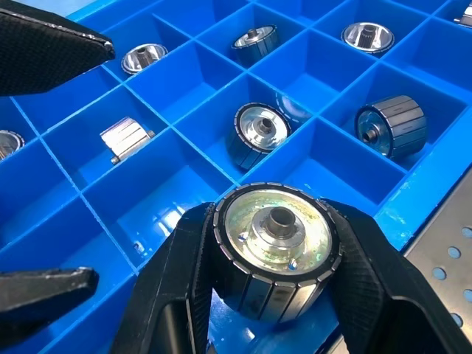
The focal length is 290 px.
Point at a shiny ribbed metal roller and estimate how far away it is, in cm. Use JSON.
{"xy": [277, 252], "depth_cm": 7.2}
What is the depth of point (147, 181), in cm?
16.2
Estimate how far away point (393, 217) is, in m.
0.103
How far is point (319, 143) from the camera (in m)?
0.161
